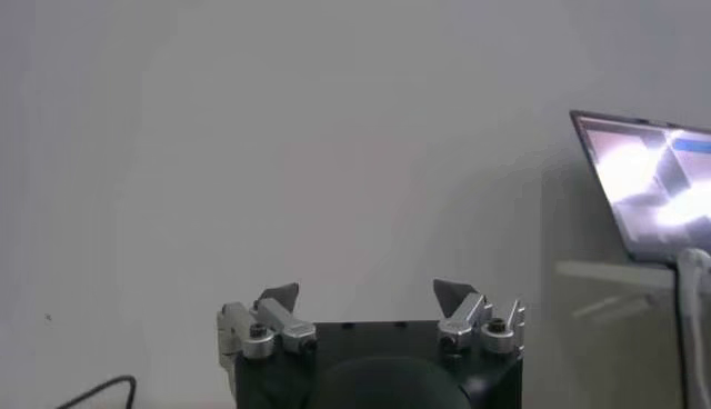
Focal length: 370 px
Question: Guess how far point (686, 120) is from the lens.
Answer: The camera's distance to point (686, 120) comes out to 0.735 m.

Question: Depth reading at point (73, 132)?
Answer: From where the picture was taken, point (73, 132) is about 0.508 m away.

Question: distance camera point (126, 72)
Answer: The distance between the lens and point (126, 72) is 0.526 m.

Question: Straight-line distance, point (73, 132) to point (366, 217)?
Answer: A straight line from point (73, 132) to point (366, 217) would be 0.435 m long.

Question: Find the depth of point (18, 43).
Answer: By my estimate, point (18, 43) is 0.497 m from the camera.

